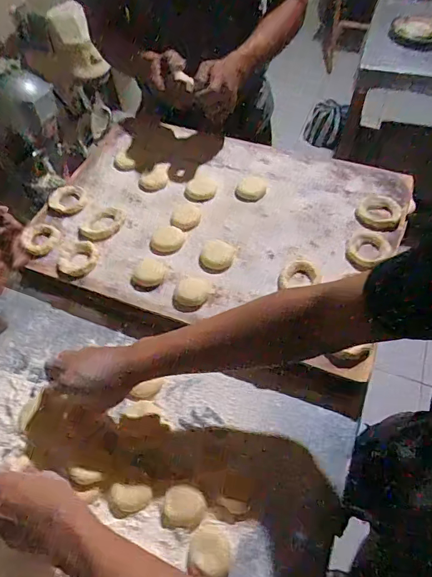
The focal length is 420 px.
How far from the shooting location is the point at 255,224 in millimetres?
713

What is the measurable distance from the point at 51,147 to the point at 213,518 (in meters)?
1.674

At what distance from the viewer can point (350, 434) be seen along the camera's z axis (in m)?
0.545

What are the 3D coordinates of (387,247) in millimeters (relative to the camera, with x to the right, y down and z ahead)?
(273, -65, 672)

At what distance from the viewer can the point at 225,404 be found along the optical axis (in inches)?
23.05

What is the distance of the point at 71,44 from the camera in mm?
1779

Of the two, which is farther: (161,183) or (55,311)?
(161,183)

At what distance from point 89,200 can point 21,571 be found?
55.7 cm

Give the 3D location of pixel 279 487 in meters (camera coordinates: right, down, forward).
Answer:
(0.078, 0.243, 0.516)

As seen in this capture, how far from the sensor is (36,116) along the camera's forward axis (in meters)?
1.624

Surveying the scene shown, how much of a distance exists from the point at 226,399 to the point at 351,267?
0.906ft

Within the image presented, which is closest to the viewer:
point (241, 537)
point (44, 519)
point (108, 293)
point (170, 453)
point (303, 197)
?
point (44, 519)

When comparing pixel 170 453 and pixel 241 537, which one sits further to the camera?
pixel 170 453

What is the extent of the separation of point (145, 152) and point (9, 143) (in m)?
1.097

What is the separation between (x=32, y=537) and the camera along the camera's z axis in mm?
401

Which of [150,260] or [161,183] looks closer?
[150,260]

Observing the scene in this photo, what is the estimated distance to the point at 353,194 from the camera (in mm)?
762

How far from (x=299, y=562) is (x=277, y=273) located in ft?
1.244

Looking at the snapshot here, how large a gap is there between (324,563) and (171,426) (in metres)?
0.237

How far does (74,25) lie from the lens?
64.86 inches

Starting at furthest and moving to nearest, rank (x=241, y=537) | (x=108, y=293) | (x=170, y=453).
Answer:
1. (x=108, y=293)
2. (x=170, y=453)
3. (x=241, y=537)

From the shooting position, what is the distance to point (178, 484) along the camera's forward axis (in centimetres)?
51.8

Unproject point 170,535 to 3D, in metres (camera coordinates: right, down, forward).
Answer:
(-0.052, 0.284, 0.487)
